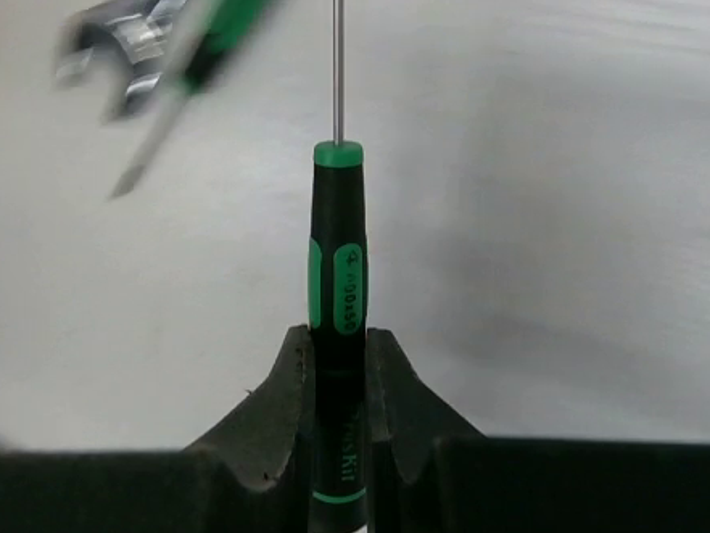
Q1. what depth is the green-handled screwdriver at (335, 277) at
Report lengths in millimetres. Answer in a sentence.
A1. From the look of it, the green-handled screwdriver at (335, 277) is 129 millimetres from the camera.

Q2. What is the Euclidean distance between the green-handled screwdriver at (335, 277) and pixel (78, 124), in millimetres? Answer in a sentence.
A2. As the crow flies, the green-handled screwdriver at (335, 277) to pixel (78, 124) is 161 millimetres.

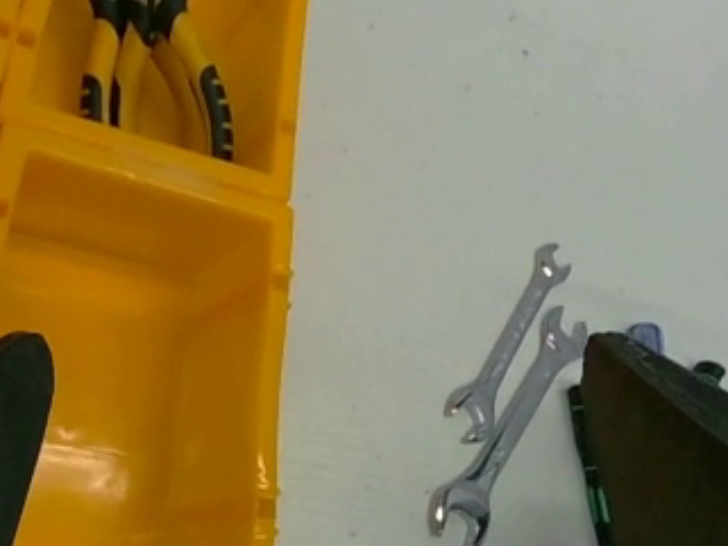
Q3. what depth is pixel (452, 365) at
Report lengths in millimetres. Answer in a sentence.
A3. From the look of it, pixel (452, 365) is 486 millimetres from the camera.

Q4. What is the Euclidean distance between pixel (7, 526) and pixel (686, 463), in millimetres? Answer in a sentence.
A4. As the crow flies, pixel (7, 526) to pixel (686, 463) is 96 millimetres.

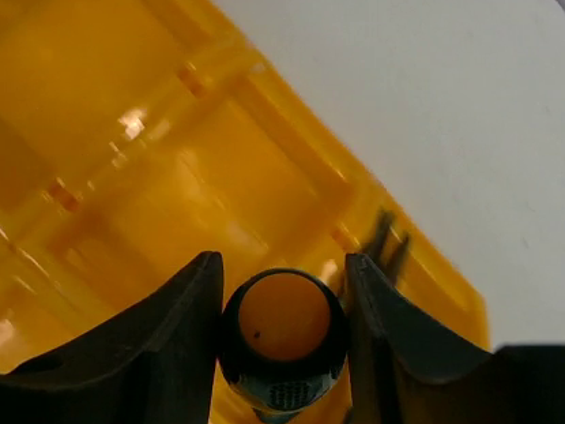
Q5. what depth is pixel (477, 212) at
Report lengths in millimetres. Answer in a sentence.
A5. From the look of it, pixel (477, 212) is 408 millimetres from the camera.

Q6. What is the Euclidean distance between pixel (520, 292) and pixel (128, 139), in millimetres? Answer in a sentence.
A6. As the crow flies, pixel (520, 292) to pixel (128, 139) is 317 millimetres.

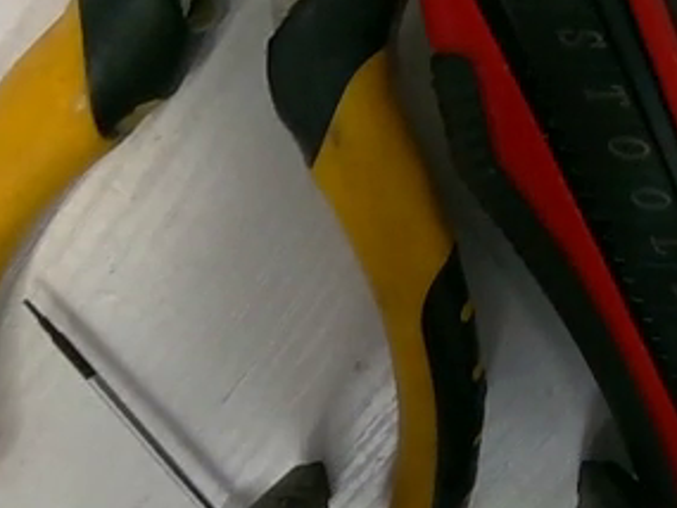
Q7. what depth is the yellow-handled pliers at (381, 200) at
Report lengths in millimetres. Answer in a sentence.
A7. From the look of it, the yellow-handled pliers at (381, 200) are 114 millimetres from the camera.

Q8. What is the Euclidean distance between the red-black-handled pliers at (661, 245) and the yellow-handled pliers at (381, 200), in millimetres? Answer in a sentence.
A8. As the crow flies, the red-black-handled pliers at (661, 245) to the yellow-handled pliers at (381, 200) is 35 millimetres.

